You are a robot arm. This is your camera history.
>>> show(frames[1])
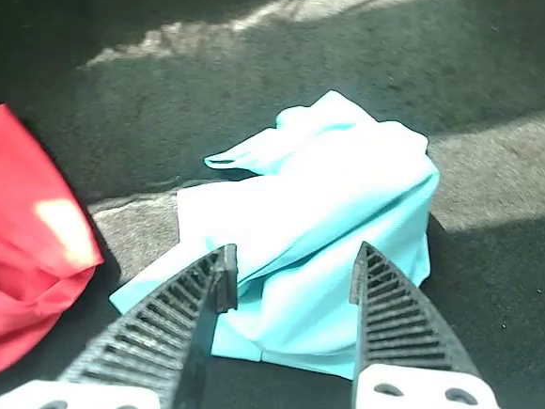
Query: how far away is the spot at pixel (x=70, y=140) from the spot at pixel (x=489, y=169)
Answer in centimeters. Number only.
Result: 30.6
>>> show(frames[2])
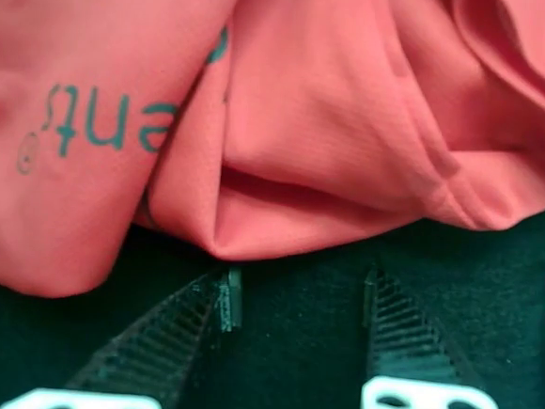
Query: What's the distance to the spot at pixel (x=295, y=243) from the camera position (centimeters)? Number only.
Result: 10.8
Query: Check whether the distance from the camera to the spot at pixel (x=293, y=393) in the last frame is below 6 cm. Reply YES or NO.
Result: NO
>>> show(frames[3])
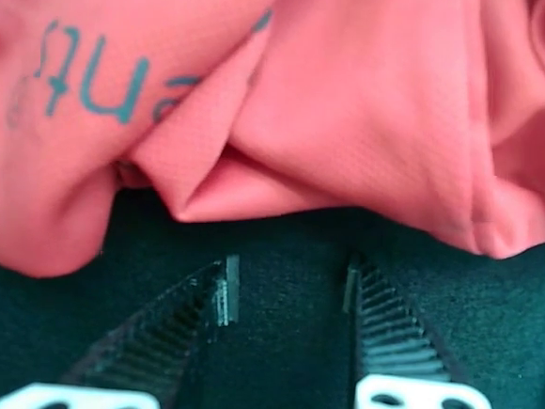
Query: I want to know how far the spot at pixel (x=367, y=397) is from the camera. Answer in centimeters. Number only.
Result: 7.6
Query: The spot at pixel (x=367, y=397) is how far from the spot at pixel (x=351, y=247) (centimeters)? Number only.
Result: 7.7
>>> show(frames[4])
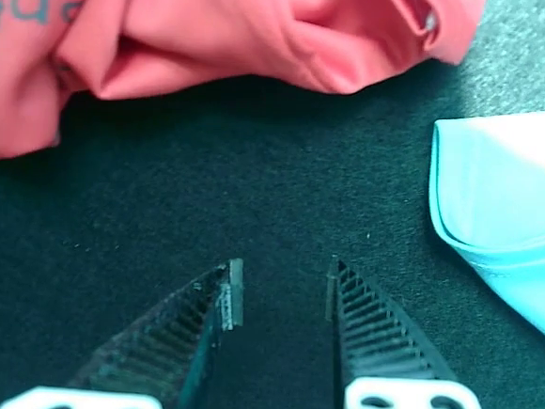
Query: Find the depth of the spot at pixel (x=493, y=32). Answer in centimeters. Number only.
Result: 14.0
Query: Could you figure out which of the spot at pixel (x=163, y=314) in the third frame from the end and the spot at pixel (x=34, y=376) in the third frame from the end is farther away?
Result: spot at pixel (x=34, y=376) in the third frame from the end
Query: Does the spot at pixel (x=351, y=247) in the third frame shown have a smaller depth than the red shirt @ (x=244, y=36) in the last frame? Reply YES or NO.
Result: NO
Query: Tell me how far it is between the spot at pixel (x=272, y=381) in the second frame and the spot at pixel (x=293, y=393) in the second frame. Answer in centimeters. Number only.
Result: 0.7
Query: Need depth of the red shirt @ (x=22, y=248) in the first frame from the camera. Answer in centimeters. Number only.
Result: 30.8
